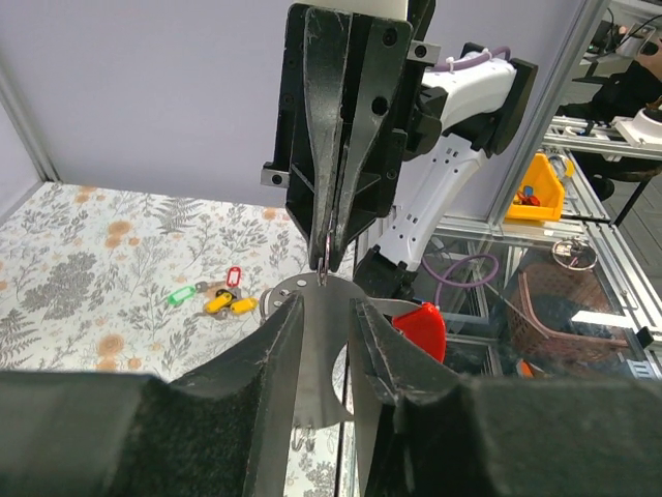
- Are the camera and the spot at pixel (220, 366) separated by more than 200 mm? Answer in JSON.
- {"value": false}
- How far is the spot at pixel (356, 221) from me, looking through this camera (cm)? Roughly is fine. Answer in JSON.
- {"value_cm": 22}
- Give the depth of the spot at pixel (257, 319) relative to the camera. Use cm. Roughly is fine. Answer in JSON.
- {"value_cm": 68}
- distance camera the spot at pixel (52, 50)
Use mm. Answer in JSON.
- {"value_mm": 740}
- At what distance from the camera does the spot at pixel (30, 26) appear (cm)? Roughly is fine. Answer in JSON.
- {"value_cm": 71}
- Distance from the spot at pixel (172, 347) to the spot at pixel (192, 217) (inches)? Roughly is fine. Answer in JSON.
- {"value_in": 12}
